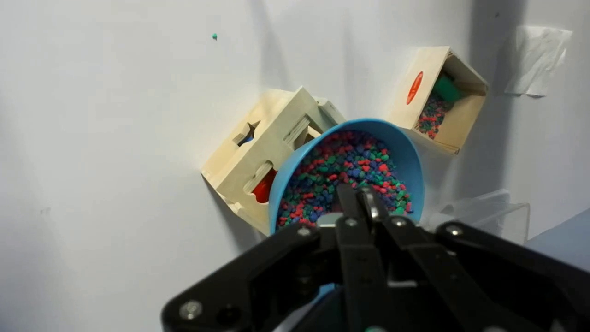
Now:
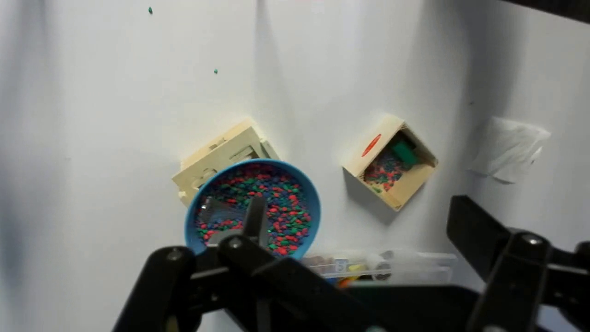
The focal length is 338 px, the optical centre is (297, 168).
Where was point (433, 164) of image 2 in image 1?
[483, 92]
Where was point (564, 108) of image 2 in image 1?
[579, 0]
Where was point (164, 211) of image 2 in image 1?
[194, 241]
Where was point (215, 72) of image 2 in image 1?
[215, 38]
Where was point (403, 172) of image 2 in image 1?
[444, 113]
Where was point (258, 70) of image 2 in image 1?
[267, 24]
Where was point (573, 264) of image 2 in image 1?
on the gripper
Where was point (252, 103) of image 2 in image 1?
[269, 71]
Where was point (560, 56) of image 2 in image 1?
out of view
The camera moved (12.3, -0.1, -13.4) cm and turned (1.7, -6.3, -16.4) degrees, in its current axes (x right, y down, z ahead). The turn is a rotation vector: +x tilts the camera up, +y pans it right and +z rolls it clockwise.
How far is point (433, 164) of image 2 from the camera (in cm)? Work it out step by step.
Match in image 1: (483, 92)
Lens distortion: small
Corrected for the turn = (483, 92) rotated by (-1.7, 6.3, 16.4) degrees = (547, 162)
Shift in x = 547 - 433 = 114 px
Pixels from centre = 547 - 297 = 250 px
Depth = (focal length · move right - pixels from centre · move ahead) / shift = (338 · 12.3 - 250 · (-13.4)) / 114 = (4157.4 - (-3350)) / 114 = 7507.4 / 114 = 65.9 cm
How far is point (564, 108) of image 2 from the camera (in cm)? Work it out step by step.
Match in image 1: (579, 0)
Lens distortion: small
Corrected for the turn = (579, 0) rotated by (-1.7, 6.3, 16.4) degrees = (685, 94)
Shift in x = 685 - 564 = 121 px
Pixels from centre = 685 - 297 = 388 px
Depth = (focal length · move right - pixels from centre · move ahead) / shift = (338 · 12.3 - 388 · (-13.4)) / 121 = (4157.4 - (-5199.2)) / 121 = 9356.6 / 121 = 77.3 cm
